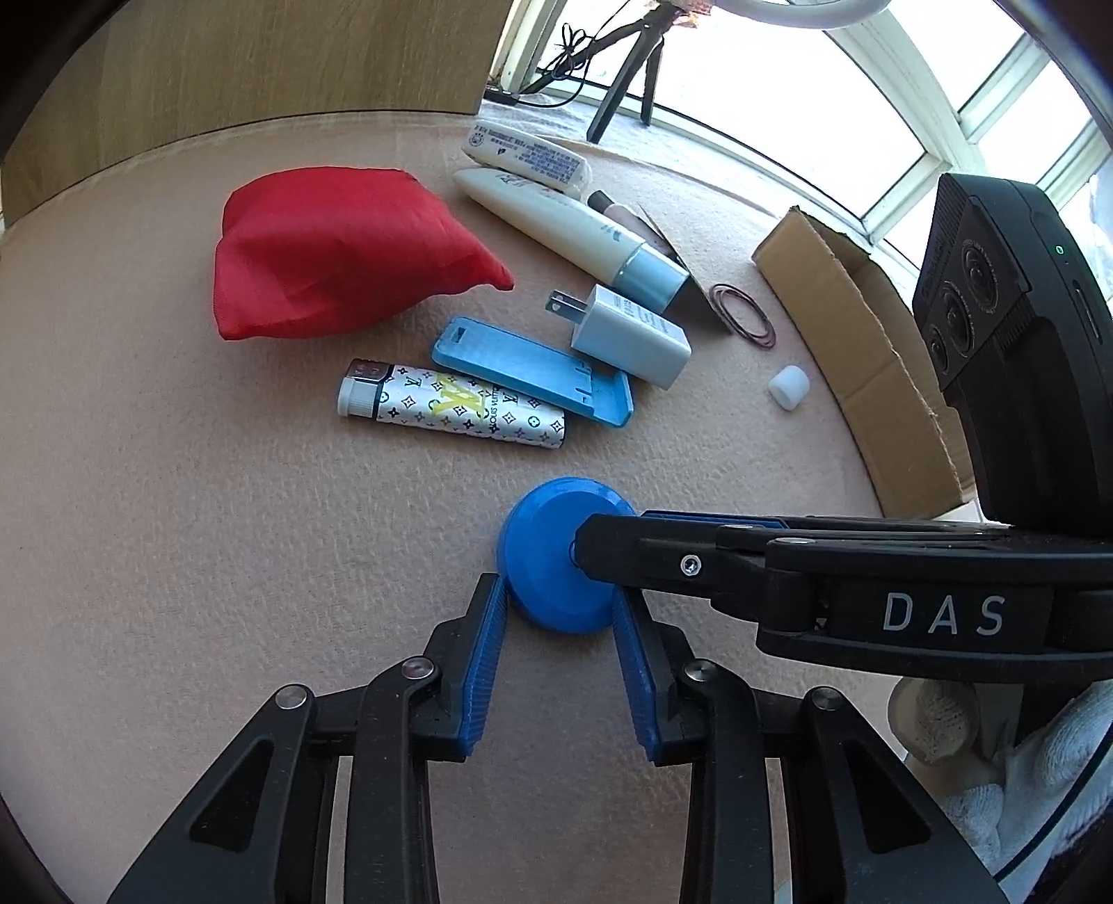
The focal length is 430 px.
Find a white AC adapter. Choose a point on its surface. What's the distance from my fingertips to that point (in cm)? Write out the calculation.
Where the fingertips would meet: at (557, 583), depth ≈ 13.1 cm
White AC adapter: at (616, 331), depth ≈ 17.3 cm
Ahead = object depth − fingertip depth = 17.3 − 13.1 = 4.2 cm
Right of the fingertips ≈ 2.5 cm
Down from the fingertips ≈ -9.4 cm
Distance = √(ahead² + right² + down²) = √(4.2² + 2.5² + (-9.4)²) = 10.6 cm
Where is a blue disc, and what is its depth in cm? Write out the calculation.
Location: (554, 594)
Edges: (544, 627), (577, 478)
Apparent size = √((577 − 544)² + (627 − 478)²) = 153 px
Physical size ≈ 4.9 cm
Distance from the camera = focal length × physical size / apparent size = 430 × 4.9 / 153 = 13.8 cm
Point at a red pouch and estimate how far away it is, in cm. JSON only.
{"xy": [322, 249], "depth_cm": 11.2}
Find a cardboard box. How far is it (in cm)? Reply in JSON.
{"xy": [840, 300], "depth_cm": 24.6}
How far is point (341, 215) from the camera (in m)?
0.115
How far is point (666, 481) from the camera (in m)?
0.182
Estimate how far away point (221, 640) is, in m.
0.099
